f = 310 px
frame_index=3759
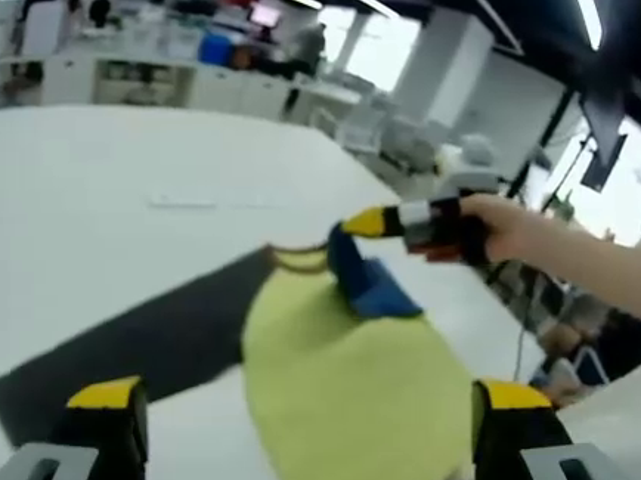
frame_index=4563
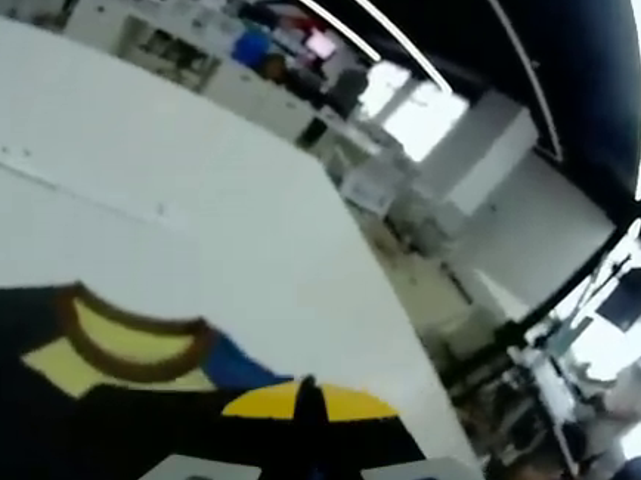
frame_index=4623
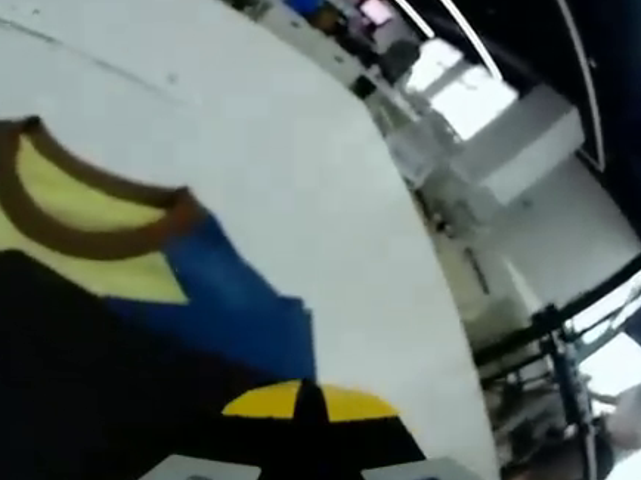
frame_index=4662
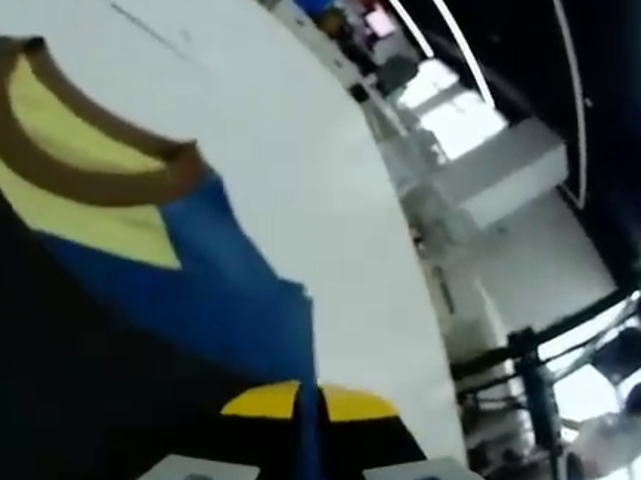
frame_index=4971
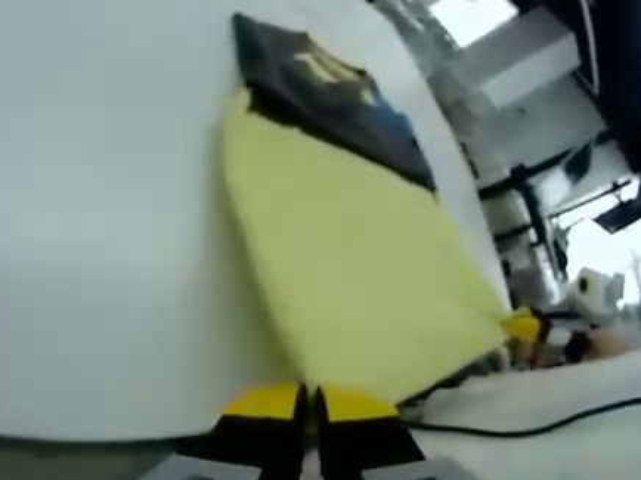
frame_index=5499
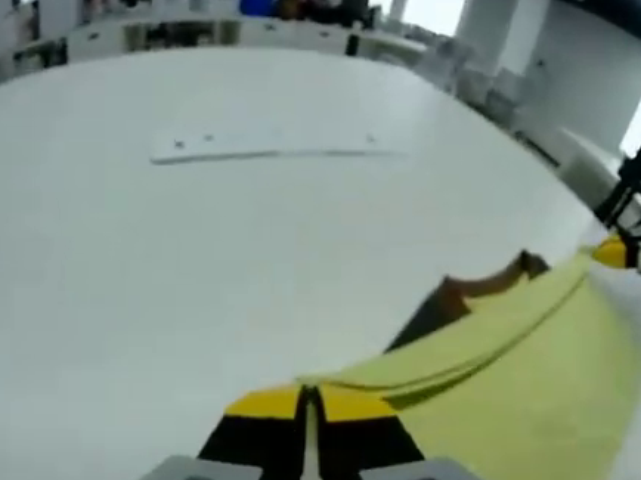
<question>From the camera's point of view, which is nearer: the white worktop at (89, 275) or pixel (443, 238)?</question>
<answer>white worktop at (89, 275)</answer>
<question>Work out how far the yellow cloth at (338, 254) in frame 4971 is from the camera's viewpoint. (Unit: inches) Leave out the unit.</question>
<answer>9.4</answer>
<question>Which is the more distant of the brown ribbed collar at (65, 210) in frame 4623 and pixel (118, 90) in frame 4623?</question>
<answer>pixel (118, 90) in frame 4623</answer>
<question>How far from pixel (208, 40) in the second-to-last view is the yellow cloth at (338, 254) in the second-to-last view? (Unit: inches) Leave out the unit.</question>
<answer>9.1</answer>
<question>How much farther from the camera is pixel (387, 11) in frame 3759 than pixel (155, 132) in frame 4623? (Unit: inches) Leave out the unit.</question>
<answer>188.0</answer>
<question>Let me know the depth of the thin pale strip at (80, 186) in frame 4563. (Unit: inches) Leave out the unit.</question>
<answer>11.0</answer>
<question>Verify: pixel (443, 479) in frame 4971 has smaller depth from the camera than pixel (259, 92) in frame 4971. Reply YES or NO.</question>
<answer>YES</answer>
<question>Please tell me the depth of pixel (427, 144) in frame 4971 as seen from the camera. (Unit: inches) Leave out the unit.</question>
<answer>22.0</answer>
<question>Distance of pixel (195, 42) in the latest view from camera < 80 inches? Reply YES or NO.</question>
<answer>NO</answer>
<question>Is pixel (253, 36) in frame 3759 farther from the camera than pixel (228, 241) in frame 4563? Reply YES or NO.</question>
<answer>YES</answer>
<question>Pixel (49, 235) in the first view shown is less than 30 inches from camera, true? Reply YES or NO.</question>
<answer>YES</answer>
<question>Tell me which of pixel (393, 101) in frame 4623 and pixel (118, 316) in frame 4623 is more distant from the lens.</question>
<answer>pixel (393, 101) in frame 4623</answer>
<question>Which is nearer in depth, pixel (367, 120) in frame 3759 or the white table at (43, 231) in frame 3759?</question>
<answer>white table at (43, 231) in frame 3759</answer>
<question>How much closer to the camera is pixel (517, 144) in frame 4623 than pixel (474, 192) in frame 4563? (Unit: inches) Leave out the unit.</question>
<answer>25.2</answer>
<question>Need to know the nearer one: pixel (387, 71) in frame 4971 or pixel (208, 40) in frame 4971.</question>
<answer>pixel (208, 40) in frame 4971</answer>
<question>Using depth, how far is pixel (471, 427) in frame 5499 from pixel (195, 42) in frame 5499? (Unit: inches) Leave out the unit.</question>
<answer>176.6</answer>
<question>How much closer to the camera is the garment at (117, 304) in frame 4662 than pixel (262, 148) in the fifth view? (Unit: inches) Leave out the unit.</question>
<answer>5.2</answer>
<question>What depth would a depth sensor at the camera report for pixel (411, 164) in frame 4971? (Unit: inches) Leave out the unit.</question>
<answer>16.1</answer>
